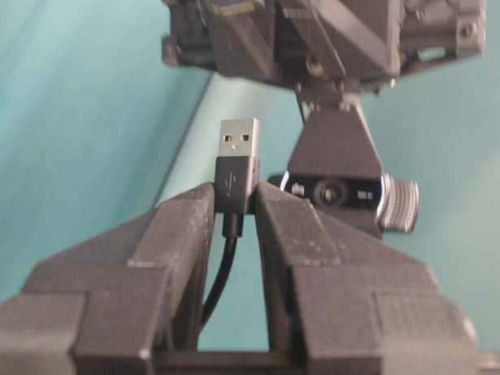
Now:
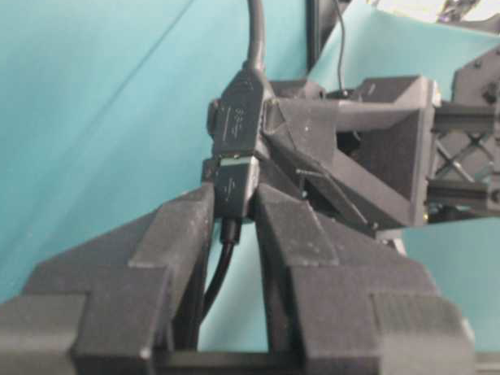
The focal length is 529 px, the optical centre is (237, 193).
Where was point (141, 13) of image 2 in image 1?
out of view
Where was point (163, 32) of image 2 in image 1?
out of view
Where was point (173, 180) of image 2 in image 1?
[102, 85]
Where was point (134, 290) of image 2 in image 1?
on the gripper
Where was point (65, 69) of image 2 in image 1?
out of view
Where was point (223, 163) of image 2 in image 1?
moved
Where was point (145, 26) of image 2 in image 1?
out of view
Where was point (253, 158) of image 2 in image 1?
moved
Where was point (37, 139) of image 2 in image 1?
out of view
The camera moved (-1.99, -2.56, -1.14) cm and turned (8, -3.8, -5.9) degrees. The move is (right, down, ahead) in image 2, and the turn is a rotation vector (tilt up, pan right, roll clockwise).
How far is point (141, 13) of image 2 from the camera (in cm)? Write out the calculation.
Match in image 1: out of view, so can't triangulate
Depth ≈ 34.3 cm
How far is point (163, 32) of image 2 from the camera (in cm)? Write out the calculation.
Match in image 1: out of view, so can't triangulate
Depth ≈ 37.5 cm
